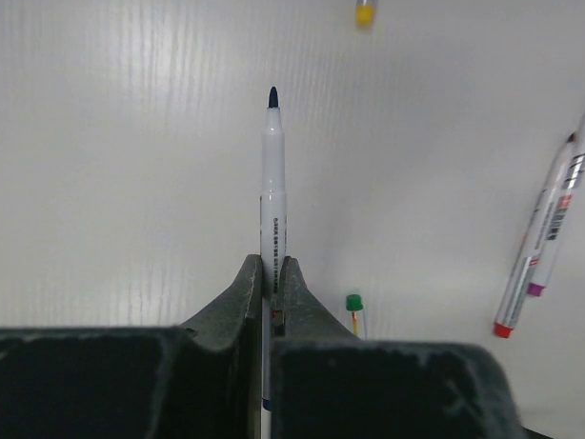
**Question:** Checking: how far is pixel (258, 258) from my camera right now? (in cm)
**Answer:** ~13.8 cm

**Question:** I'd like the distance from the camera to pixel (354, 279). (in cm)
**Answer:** ~23.1 cm

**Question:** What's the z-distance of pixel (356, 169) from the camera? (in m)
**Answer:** ~0.224 m

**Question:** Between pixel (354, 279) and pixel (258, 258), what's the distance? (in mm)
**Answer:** ~108 mm

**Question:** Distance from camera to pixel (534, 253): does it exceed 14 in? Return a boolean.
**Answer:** false

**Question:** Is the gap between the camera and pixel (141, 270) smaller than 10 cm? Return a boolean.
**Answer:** false

